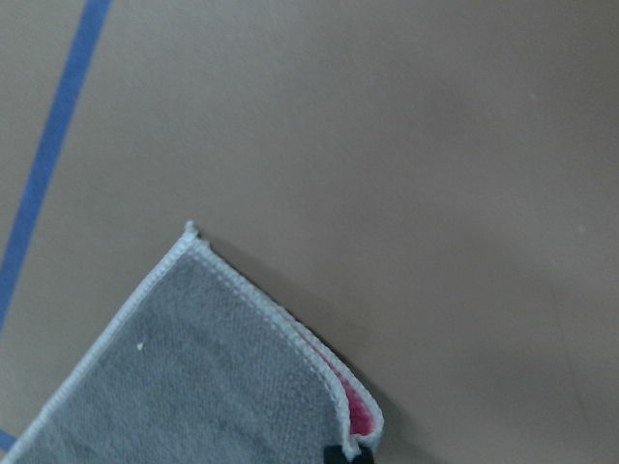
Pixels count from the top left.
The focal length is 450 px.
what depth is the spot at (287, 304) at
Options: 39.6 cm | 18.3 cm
18.3 cm

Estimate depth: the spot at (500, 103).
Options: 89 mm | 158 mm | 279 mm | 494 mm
158 mm

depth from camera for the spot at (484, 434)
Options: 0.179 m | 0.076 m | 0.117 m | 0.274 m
0.179 m

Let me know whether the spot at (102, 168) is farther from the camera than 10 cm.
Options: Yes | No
Yes

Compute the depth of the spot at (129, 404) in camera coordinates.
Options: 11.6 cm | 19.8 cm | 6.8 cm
19.8 cm

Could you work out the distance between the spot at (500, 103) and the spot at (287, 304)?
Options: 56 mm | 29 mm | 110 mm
110 mm

